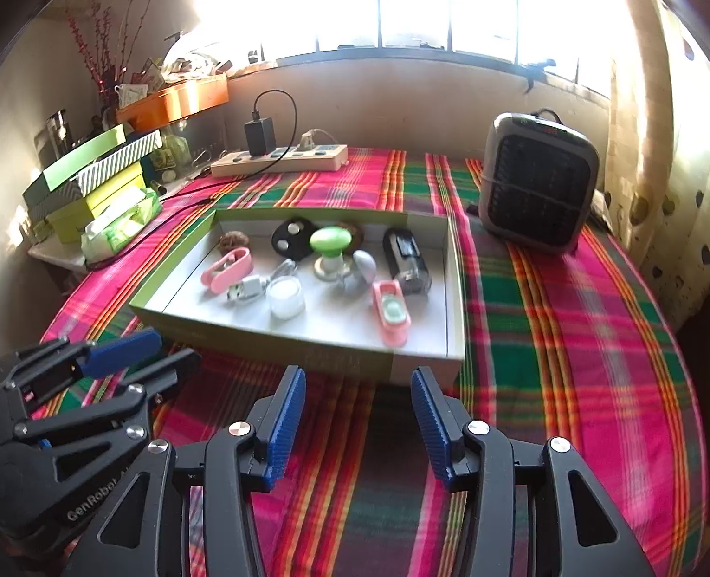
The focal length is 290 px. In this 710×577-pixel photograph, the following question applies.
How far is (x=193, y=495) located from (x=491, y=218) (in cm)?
33.5

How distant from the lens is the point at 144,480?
4.7 centimetres

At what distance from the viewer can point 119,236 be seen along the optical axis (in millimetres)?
292

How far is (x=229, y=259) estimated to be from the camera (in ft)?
0.781

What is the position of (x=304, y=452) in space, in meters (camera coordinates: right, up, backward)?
(-0.028, -0.089, -0.136)

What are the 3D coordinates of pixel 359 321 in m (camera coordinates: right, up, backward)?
(0.003, -0.023, -0.201)

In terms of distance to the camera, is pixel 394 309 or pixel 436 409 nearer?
pixel 436 409

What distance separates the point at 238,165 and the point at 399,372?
46.2cm

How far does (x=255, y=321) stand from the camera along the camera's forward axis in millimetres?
204

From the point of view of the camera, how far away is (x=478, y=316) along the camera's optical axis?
0.656 ft

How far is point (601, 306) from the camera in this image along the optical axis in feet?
0.651

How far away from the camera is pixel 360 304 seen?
0.212m

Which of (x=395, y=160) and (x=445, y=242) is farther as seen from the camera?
(x=395, y=160)

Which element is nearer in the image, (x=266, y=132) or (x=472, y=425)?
(x=472, y=425)

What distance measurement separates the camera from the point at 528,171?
213mm

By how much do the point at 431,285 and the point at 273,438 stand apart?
179mm

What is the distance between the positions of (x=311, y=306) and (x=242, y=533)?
18.0cm

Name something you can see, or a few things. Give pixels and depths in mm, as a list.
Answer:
- grey heater (538, 180): 212 mm
